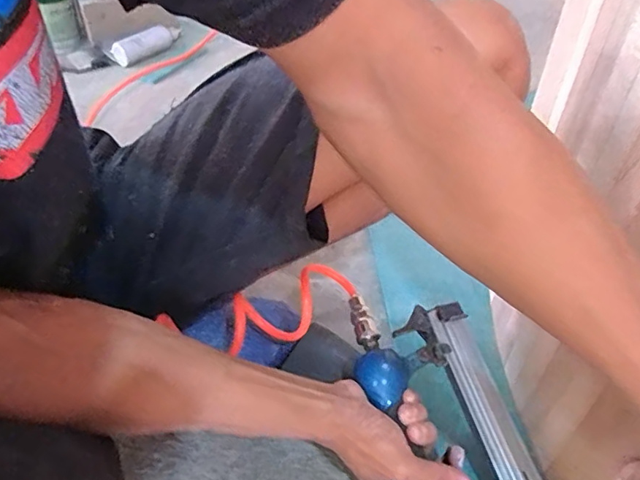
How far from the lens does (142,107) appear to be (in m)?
1.07

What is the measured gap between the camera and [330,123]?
0.825ft

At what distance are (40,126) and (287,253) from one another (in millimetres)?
198

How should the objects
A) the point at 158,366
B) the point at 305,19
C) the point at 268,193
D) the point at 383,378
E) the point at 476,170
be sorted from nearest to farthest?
the point at 305,19
the point at 476,170
the point at 158,366
the point at 268,193
the point at 383,378

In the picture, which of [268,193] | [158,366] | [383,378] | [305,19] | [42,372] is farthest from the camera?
[383,378]

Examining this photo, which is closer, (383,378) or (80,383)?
(80,383)

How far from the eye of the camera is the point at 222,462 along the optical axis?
20.30 inches

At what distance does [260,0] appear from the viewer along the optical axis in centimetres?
20.5

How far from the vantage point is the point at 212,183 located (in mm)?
400

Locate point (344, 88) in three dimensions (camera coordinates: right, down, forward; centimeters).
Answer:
(1.0, -6.6, 23.7)

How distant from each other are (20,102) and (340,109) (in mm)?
144

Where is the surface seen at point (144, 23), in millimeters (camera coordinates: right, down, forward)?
(-403, -493, 1231)

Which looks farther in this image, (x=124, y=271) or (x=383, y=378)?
(x=383, y=378)

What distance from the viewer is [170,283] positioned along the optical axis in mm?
427

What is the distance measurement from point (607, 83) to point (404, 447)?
31.9 centimetres

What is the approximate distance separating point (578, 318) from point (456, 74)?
0.412 feet

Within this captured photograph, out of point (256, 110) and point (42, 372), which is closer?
point (42, 372)

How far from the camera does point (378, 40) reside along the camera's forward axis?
0.22m

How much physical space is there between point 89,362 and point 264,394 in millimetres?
135

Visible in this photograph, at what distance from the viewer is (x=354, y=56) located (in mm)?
228

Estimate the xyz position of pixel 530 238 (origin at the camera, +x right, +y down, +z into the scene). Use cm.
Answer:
(9.3, 0.0, 23.8)

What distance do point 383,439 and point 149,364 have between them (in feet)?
0.65

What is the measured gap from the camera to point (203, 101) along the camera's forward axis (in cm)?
43.0
